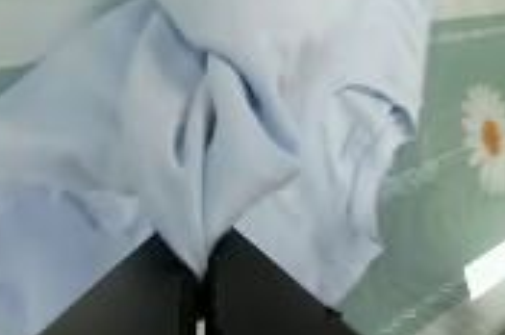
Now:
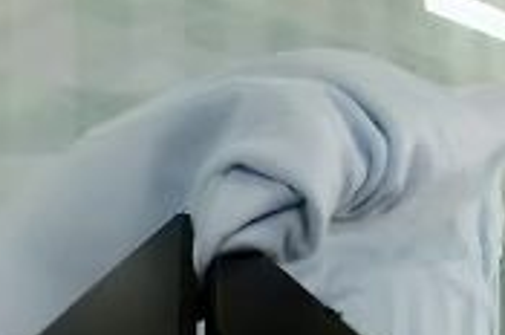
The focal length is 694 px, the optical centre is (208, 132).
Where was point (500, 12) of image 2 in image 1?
out of view
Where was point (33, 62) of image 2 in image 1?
out of view
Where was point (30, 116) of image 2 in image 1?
out of view
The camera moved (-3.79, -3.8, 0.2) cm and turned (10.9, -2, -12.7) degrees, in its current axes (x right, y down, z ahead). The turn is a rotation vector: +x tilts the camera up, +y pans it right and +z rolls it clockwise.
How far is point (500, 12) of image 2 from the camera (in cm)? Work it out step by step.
Same point in image 1: out of view, so can't triangulate
Estimated depth ≈ 77.1 cm
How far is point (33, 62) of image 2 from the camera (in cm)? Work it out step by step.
Same point in image 1: out of view, so can't triangulate
Estimated depth ≈ 36.7 cm
